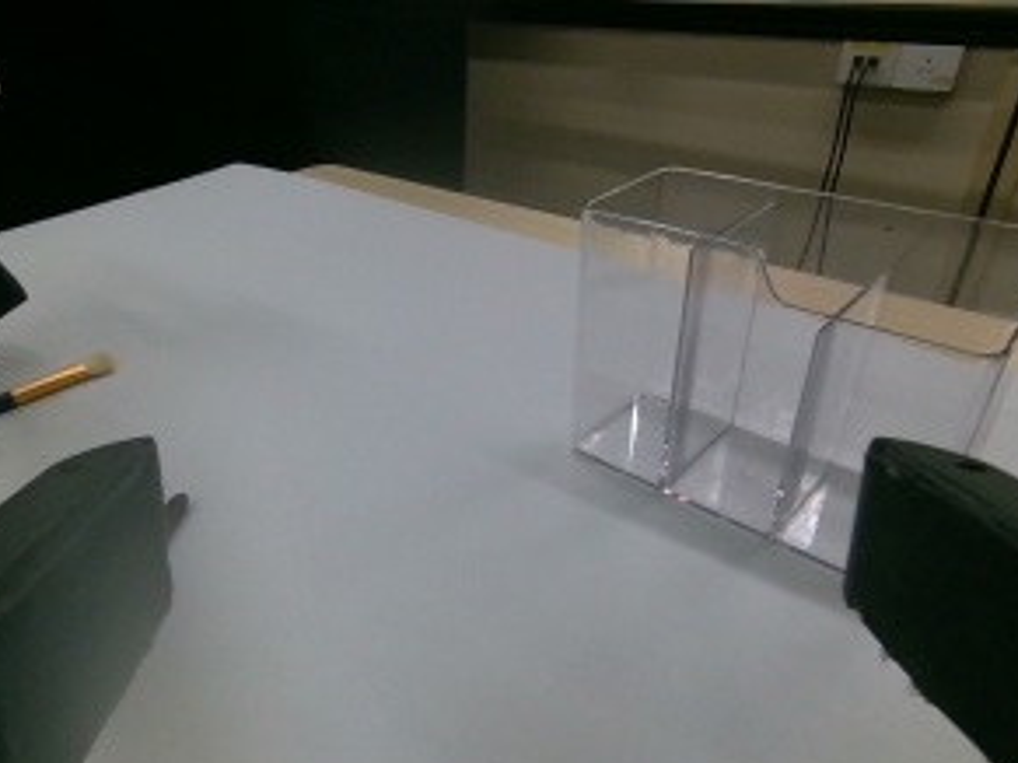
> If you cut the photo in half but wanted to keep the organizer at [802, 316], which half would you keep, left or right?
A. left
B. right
B
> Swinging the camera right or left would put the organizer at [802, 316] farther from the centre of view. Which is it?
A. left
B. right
A
